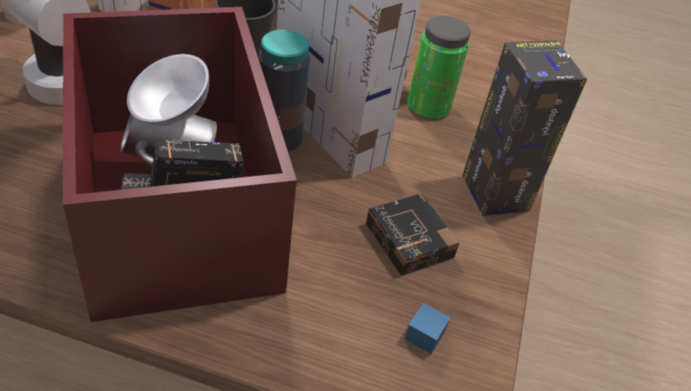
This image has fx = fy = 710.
If you measured from the camera, would the block at 427,328 or the jar at 438,67 be closer?
block
50 centimeters: is the box at 411,234 farther than that from the camera? Answer yes or no.
Yes
Nearer to camera: the spot at pixel 481,23, or the spot at pixel 371,312?
spot at pixel 371,312
